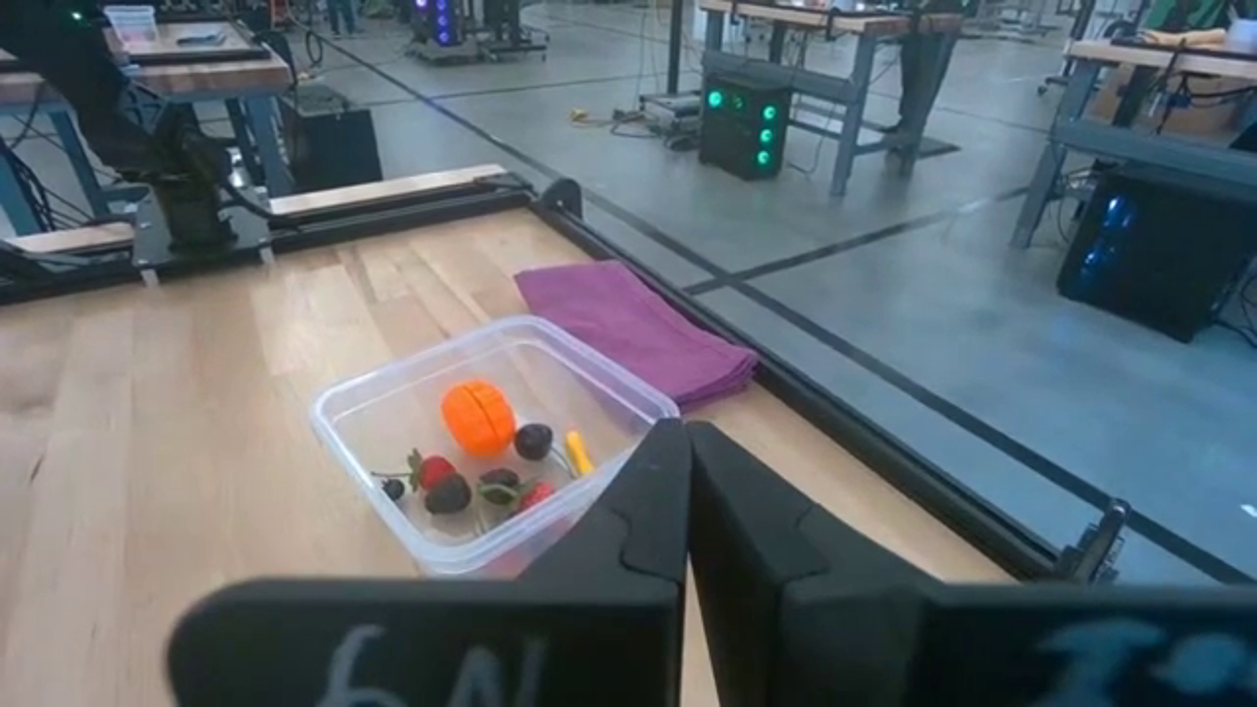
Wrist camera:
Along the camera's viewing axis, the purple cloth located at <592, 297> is 60 cm out.
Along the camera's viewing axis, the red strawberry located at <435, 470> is 40 cm out.
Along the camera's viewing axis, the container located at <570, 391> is 45 cm out.
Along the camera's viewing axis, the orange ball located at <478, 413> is 41 cm out.
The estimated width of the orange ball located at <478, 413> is 4 cm.
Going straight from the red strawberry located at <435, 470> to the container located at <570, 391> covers 11 cm.
